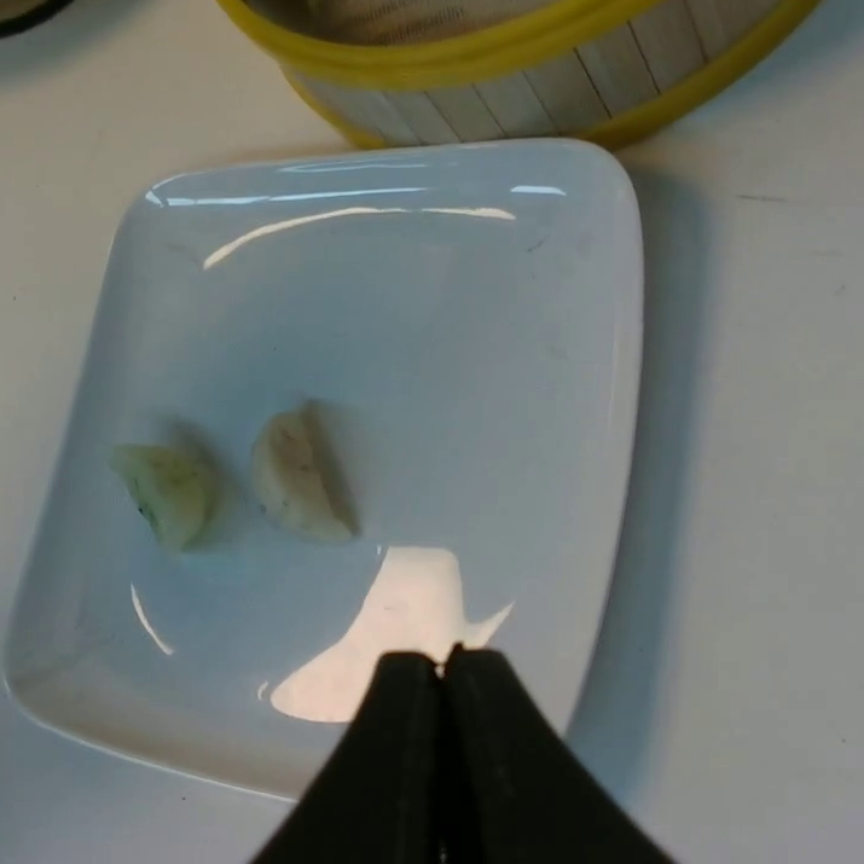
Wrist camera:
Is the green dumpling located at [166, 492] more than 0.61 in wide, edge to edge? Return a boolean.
true

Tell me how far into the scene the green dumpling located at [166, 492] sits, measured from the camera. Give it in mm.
411 mm

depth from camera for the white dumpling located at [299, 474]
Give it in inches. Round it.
15 in

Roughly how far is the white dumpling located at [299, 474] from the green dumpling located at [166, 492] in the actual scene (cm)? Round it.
6 cm

